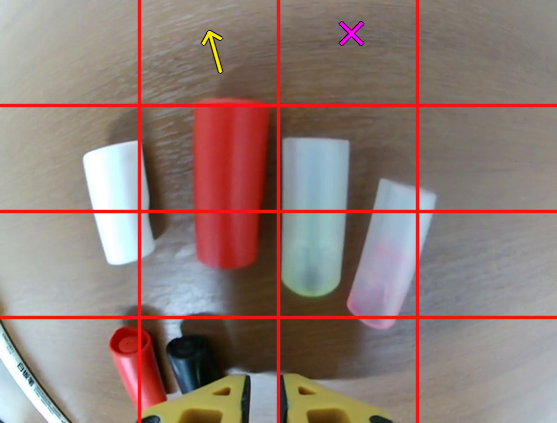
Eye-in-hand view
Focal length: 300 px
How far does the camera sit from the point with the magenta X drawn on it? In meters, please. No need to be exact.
Its depth is about 0.06 meters.
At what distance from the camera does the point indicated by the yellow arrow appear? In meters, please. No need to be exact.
Roughly 0.06 meters from the viewpoint.
